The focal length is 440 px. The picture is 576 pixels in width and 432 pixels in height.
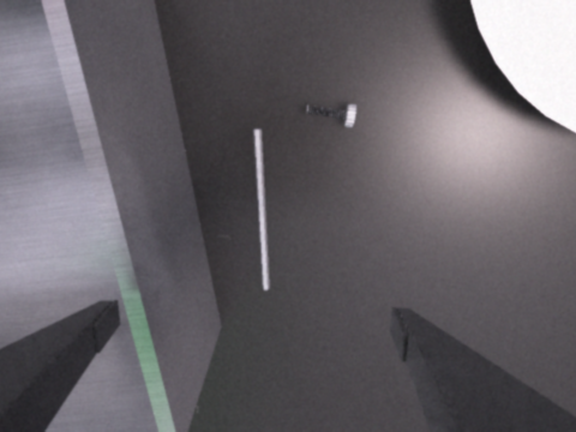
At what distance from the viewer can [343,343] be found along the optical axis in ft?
0.754

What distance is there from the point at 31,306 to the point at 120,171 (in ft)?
0.455

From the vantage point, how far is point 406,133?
198mm

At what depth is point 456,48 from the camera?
18.8cm

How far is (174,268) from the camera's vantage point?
0.551ft

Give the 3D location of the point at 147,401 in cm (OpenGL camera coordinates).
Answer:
(-5.5, -7.2, -17.0)

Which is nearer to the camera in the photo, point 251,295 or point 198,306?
point 198,306

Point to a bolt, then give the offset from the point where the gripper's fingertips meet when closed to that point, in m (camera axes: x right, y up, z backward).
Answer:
(336, 113), offset (0.030, 0.072, -0.066)

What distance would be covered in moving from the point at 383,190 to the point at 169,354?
0.386ft

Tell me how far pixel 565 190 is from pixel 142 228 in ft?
0.610

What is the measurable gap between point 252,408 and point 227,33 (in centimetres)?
19.3

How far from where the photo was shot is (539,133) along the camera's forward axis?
0.197 metres

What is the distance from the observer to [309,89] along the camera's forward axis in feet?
0.636

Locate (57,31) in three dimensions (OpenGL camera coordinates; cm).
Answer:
(-6.0, 4.8, -11.2)

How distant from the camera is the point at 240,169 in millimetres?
205

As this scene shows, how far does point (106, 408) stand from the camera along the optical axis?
169 mm

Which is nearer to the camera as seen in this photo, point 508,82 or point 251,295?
point 508,82
